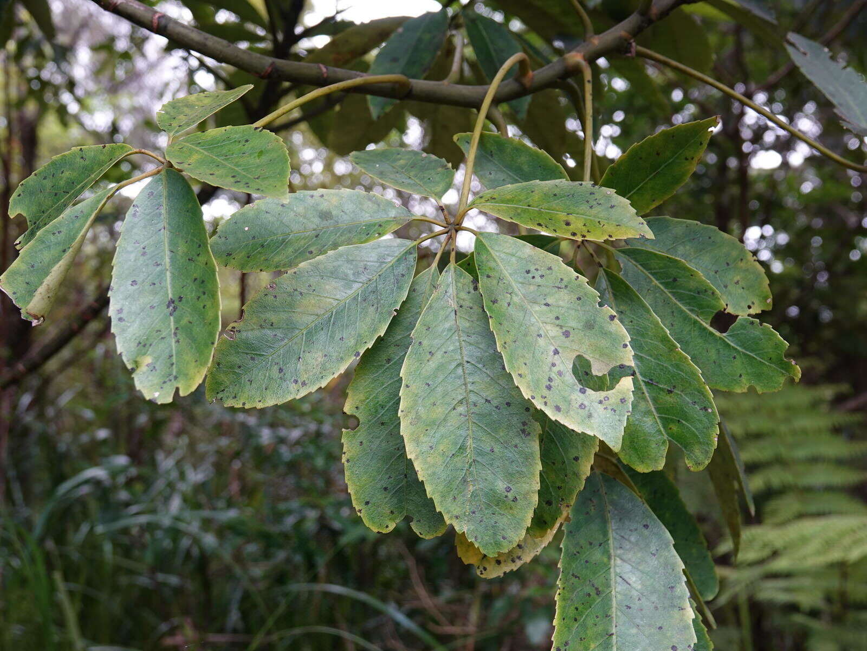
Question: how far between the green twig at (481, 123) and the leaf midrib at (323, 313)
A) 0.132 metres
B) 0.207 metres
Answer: A

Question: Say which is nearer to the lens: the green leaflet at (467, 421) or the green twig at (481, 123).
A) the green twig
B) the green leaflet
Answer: B

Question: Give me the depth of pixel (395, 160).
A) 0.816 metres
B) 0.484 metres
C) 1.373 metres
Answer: B

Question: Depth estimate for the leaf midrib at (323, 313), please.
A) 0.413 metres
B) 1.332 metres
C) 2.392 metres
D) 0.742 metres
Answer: A

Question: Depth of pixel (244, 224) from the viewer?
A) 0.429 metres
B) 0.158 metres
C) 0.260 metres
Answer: A

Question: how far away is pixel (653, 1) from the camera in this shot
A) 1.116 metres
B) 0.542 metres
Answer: B

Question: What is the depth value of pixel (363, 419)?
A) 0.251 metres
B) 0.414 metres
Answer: B

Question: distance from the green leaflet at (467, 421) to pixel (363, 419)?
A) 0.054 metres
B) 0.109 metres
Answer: A

